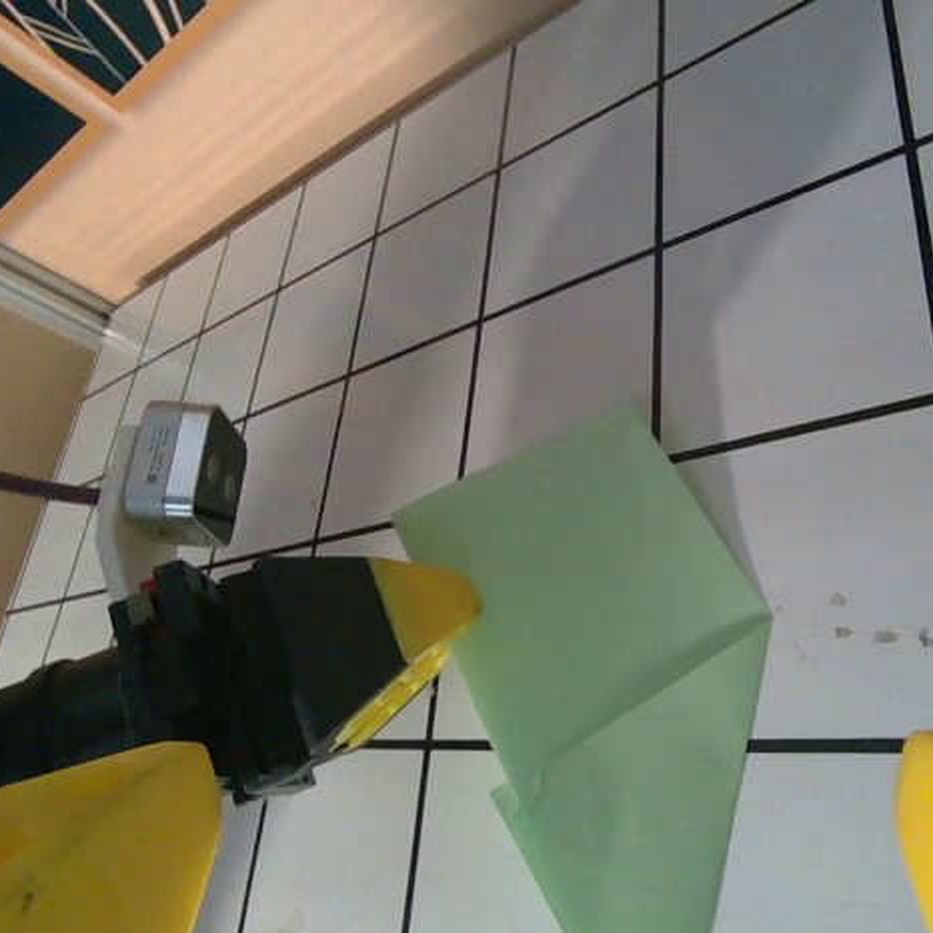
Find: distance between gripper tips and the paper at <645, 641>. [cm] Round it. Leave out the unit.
18

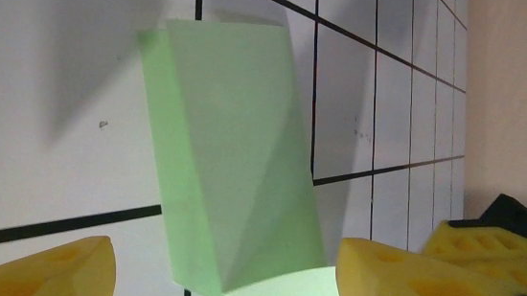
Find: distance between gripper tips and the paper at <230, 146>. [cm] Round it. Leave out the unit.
6

